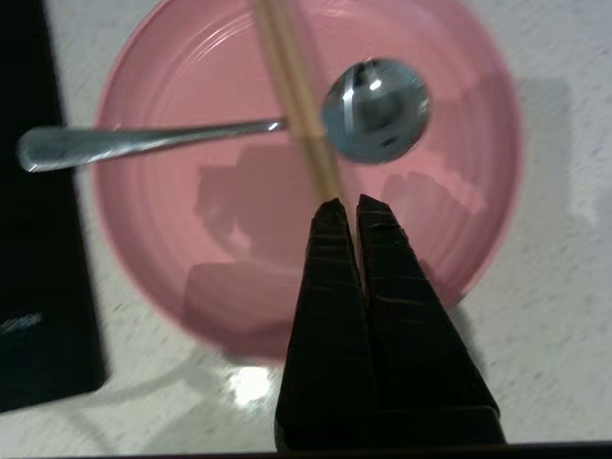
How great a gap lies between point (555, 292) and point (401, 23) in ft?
0.523

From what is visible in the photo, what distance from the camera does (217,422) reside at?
0.210 m

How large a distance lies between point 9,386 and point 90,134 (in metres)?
0.141

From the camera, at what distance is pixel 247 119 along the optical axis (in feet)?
0.742

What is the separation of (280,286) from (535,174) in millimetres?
145

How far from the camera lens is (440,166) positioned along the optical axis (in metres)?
0.210

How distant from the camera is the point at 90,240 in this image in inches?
9.21

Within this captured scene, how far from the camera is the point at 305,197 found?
0.218 metres

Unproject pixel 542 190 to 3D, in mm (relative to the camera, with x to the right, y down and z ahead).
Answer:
(122, -20, 211)

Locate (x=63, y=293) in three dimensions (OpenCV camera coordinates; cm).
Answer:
(-13.1, 3.5, 22.6)

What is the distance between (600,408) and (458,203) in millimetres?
120

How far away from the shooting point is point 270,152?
223 millimetres

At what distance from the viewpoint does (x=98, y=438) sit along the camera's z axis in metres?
0.214

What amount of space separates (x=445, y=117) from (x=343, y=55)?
0.064 metres

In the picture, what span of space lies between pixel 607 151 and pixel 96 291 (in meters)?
0.281

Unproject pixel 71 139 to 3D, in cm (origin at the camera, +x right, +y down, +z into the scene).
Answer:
(-12.7, -4.8, 22.7)

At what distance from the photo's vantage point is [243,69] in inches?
9.07

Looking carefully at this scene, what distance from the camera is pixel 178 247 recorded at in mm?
222
